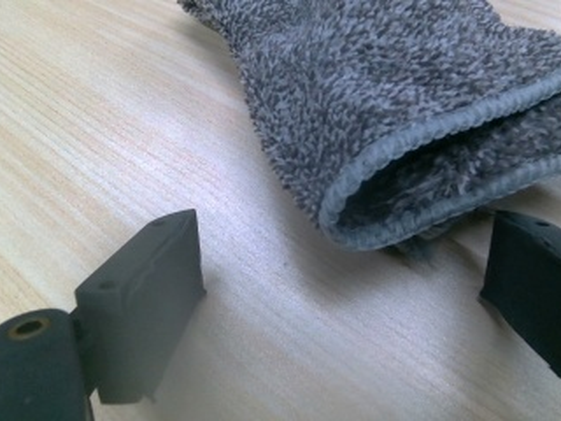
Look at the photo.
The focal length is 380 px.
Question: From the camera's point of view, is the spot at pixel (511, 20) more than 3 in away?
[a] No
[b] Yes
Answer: [b] Yes

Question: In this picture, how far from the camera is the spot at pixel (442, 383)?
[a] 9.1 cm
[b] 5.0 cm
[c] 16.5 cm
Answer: [a] 9.1 cm

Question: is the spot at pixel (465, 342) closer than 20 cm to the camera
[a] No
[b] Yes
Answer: [b] Yes

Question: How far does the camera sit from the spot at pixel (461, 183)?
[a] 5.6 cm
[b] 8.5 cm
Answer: [b] 8.5 cm

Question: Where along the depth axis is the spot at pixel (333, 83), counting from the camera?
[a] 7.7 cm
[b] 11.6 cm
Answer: [a] 7.7 cm

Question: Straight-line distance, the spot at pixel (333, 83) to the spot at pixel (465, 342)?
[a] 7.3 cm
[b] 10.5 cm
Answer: [a] 7.3 cm

